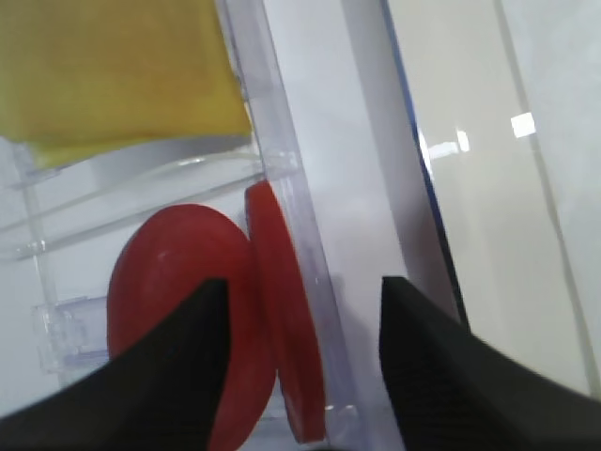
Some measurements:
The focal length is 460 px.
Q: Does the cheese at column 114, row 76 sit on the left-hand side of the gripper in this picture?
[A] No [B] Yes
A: [B]
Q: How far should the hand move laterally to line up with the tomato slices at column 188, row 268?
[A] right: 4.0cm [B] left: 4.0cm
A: [B]
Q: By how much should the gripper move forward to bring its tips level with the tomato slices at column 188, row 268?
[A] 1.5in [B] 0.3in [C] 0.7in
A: [A]
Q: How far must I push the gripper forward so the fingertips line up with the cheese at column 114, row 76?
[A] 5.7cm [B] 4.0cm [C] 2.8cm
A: [A]
